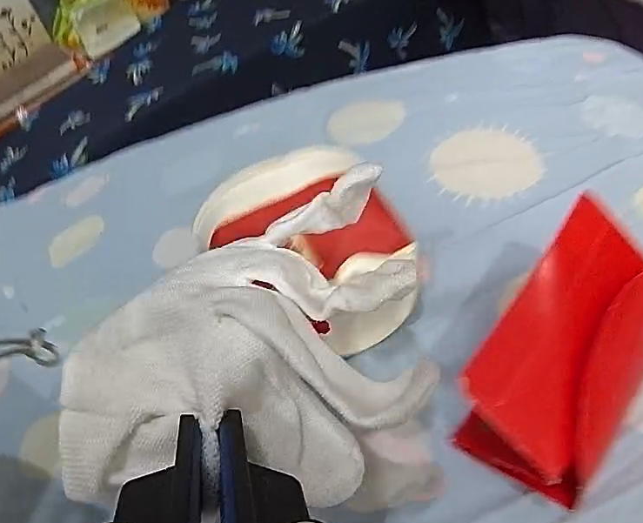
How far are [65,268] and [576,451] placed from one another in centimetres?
29.3

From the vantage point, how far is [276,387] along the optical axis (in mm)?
125

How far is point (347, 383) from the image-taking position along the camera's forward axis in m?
0.132

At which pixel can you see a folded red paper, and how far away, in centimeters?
[573, 342], 15.4 centimeters

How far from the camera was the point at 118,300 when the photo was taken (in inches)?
10.68

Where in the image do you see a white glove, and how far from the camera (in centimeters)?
[225, 342], 12.2 centimeters

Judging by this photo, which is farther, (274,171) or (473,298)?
(274,171)

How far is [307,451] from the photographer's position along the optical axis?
127 mm

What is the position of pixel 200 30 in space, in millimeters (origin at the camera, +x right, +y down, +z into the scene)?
(-143, -297, 634)

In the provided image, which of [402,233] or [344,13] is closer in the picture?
[402,233]

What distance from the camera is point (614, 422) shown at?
0.155m

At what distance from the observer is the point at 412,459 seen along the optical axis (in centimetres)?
17.9

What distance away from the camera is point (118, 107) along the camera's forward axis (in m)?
0.529

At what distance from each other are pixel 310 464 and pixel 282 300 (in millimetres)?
42

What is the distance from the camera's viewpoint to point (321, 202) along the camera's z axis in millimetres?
158

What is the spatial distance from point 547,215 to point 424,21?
493 mm

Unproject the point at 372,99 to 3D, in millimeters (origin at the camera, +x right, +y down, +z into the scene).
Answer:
(37, -108, 350)

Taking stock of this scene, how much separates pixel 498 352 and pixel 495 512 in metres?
0.057

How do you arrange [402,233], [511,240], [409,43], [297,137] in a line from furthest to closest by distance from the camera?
[409,43]
[297,137]
[511,240]
[402,233]
